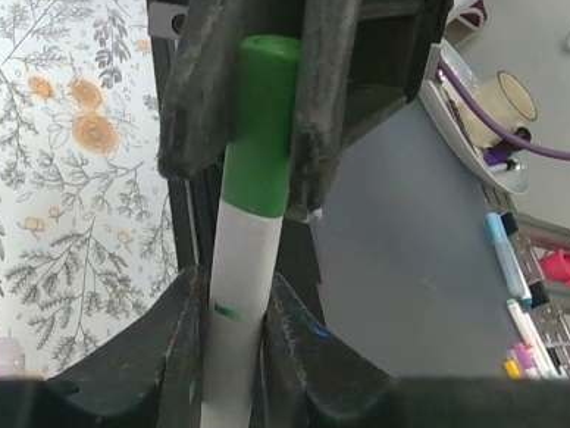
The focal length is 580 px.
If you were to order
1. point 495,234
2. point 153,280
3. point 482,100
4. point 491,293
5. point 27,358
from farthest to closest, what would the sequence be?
point 482,100 > point 495,234 > point 491,293 > point 153,280 > point 27,358

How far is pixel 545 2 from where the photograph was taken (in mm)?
2515

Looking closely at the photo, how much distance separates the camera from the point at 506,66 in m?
2.571

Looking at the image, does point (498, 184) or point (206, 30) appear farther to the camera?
point (498, 184)

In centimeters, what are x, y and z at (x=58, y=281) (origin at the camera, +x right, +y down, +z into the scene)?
(-15.4, 4.6, 38.0)

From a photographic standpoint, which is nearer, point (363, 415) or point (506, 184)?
point (363, 415)

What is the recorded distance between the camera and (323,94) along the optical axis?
82 mm

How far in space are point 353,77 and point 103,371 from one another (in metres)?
0.093

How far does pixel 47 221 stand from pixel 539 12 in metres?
2.615

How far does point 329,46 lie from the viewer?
0.084 meters

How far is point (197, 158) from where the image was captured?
0.280ft

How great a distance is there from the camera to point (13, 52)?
0.452 m

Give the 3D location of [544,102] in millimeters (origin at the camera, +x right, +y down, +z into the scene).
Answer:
(1046, -453, 2413)

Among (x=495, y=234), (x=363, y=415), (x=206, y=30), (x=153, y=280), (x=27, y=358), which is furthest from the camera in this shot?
(x=495, y=234)

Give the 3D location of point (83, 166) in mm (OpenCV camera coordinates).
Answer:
(-158, -37, 440)

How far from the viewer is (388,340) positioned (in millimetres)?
569

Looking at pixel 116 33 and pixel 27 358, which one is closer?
pixel 27 358

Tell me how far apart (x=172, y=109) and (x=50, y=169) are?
0.373 meters

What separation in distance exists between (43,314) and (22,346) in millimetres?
26

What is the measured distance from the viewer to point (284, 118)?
0.302ft

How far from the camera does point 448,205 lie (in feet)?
2.570

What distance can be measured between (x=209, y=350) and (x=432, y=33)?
0.099 meters

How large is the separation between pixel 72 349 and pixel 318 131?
1.089 feet
